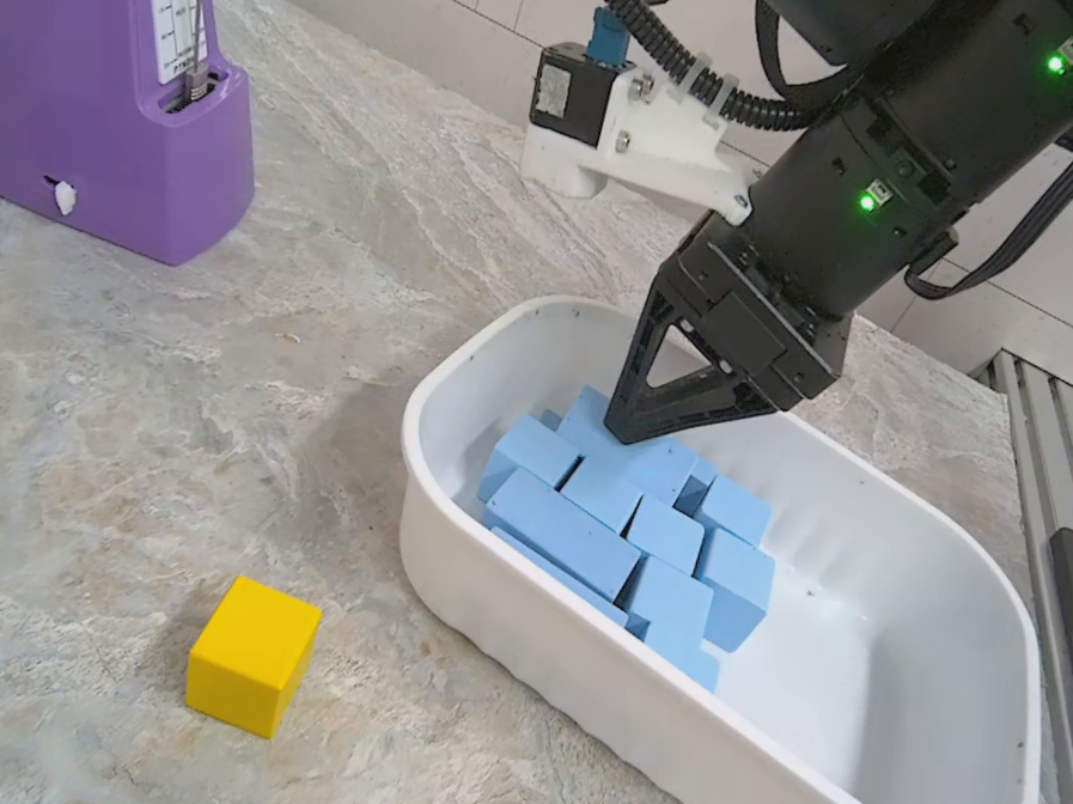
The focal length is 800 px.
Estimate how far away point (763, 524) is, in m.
0.346
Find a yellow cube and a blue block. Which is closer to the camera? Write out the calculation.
Yellow cube: pixel (248, 658), depth ≈ 23.5 cm
Blue block: pixel (528, 509), depth ≈ 30.7 cm
Compare the depths: 23.5 < 30.7
Closer: yellow cube
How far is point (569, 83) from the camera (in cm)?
26.6
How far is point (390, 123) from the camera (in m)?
0.559
